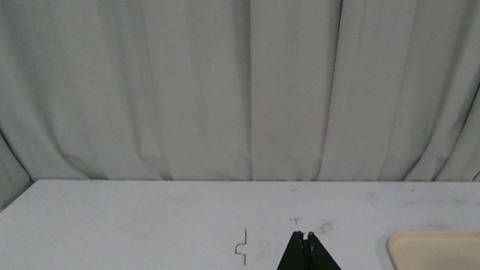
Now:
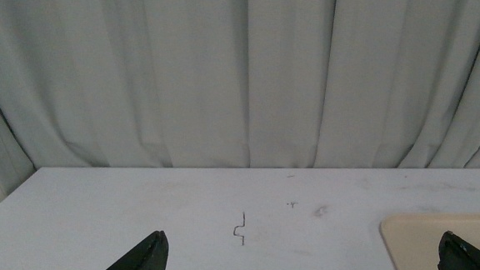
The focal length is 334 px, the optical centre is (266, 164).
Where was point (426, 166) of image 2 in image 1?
[433, 179]
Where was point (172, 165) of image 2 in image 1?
[173, 178]
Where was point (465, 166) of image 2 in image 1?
[474, 179]
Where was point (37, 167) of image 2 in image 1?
[33, 180]
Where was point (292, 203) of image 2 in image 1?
[296, 219]
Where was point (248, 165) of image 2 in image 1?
[250, 178]
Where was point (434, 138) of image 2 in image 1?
[442, 151]
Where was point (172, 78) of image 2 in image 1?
[172, 90]
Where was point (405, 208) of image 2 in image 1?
[413, 224]
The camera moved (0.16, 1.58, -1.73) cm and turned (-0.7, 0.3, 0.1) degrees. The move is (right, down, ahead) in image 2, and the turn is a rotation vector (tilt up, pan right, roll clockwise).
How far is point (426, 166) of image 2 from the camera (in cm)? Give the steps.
Same point in image 1: (433, 179)
Lens distortion: small
Corrected for the turn = (433, 179) rotated by (0.7, -0.3, -0.1) degrees = (431, 175)
Shift in y = 175 - 166 = 9 px, too small to triangulate
Depth by eye ≈ 62.9 cm
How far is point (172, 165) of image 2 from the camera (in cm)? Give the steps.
Same point in image 1: (173, 178)
Lens distortion: small
Corrected for the turn = (173, 178) rotated by (0.7, -0.3, -0.1) degrees = (171, 174)
Shift in y = 174 - 165 = 9 px, too small to triangulate
Depth by eye ≈ 62.4 cm
